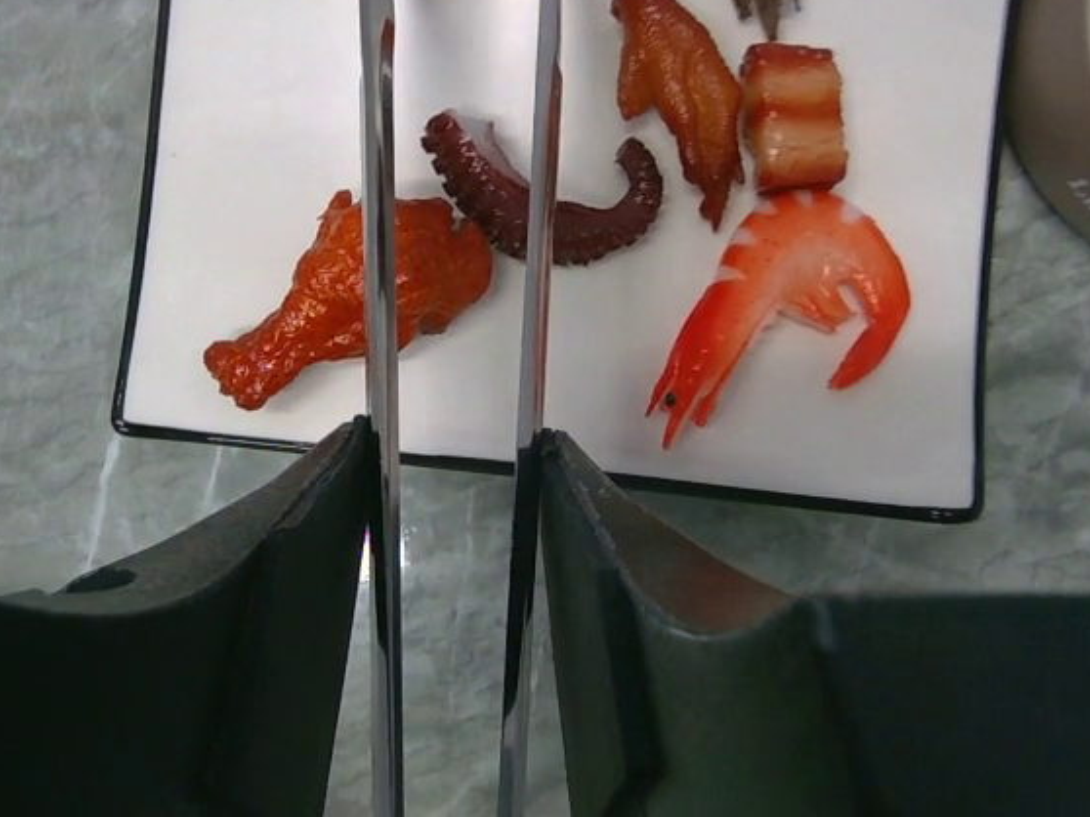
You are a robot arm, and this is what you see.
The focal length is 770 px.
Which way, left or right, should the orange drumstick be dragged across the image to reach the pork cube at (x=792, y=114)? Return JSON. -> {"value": "right"}
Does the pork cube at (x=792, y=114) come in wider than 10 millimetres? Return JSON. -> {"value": true}
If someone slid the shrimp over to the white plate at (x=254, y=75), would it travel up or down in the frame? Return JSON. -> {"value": "up"}
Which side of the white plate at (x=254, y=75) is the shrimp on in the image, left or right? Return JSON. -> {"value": "right"}
